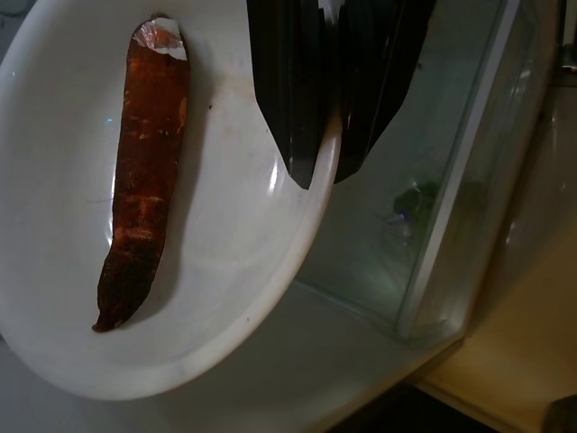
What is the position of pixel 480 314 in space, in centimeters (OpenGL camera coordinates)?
(38.9, -18.3, -71.3)

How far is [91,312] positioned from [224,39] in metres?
0.12

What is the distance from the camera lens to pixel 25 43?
15.4 centimetres

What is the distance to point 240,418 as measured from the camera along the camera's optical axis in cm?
19.2

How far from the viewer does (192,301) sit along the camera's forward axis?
0.13 m

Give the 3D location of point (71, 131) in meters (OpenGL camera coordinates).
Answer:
(-0.103, 0.044, -0.169)

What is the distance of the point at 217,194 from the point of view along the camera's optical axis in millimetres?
137

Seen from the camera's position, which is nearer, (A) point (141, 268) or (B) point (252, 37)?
(B) point (252, 37)

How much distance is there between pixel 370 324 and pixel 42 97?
405 millimetres

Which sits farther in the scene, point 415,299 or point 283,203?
point 415,299

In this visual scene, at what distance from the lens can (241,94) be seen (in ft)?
0.44

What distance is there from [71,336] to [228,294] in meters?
0.07

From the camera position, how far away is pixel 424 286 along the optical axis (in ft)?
1.40

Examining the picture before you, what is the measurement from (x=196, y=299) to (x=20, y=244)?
91mm

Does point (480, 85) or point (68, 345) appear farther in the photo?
point (480, 85)

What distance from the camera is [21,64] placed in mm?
155

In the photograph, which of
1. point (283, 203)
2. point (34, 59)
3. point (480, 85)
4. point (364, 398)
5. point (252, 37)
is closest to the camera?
point (252, 37)

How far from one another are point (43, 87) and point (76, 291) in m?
0.09

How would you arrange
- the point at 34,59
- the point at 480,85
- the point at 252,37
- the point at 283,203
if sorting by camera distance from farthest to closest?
the point at 480,85
the point at 34,59
the point at 283,203
the point at 252,37

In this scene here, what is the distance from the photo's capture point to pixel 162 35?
0.450ft

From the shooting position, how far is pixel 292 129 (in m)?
0.07

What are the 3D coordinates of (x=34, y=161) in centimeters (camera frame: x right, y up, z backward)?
(-11.7, 2.8, -16.4)

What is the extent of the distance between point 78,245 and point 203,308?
3.10 inches
